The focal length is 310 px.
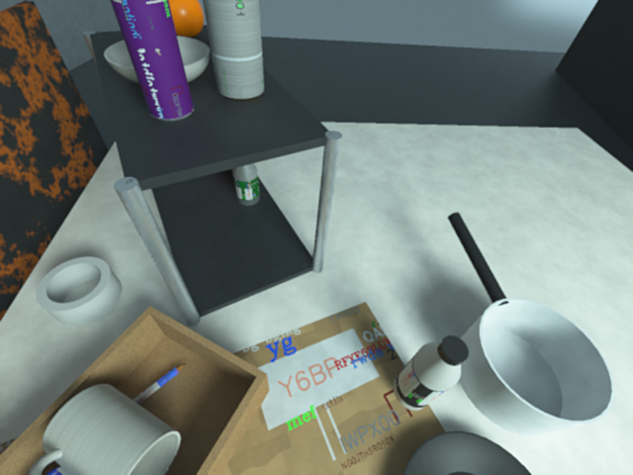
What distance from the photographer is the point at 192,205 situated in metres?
0.676

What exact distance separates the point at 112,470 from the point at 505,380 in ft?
1.734

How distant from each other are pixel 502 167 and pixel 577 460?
71.2cm

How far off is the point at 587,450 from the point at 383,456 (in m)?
0.292

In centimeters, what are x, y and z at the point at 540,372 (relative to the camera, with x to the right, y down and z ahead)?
(36.0, 21.7, 49.2)

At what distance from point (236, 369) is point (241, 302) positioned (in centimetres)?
14.4

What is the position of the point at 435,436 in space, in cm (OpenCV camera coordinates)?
(15.7, 26.3, 40.4)

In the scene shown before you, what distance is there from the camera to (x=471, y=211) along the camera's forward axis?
748mm

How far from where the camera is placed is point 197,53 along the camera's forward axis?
475mm

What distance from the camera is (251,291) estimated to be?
0.543 meters

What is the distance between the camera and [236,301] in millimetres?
539

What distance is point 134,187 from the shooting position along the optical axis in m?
0.295

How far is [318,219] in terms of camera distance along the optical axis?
488 mm

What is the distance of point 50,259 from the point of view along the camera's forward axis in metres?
0.572

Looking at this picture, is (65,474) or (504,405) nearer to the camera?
(65,474)

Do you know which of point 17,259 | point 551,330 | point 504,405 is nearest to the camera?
point 504,405

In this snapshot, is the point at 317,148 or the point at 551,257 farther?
the point at 317,148

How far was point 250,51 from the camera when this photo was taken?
0.386 m

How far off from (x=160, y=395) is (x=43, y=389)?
16.5 cm

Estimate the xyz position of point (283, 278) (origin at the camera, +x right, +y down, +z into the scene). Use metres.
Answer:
(-0.061, 0.076, 0.566)

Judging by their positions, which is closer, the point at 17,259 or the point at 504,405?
the point at 504,405

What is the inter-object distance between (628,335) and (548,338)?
19.9 centimetres

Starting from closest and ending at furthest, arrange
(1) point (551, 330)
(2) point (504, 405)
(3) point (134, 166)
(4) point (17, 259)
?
(3) point (134, 166), (2) point (504, 405), (1) point (551, 330), (4) point (17, 259)
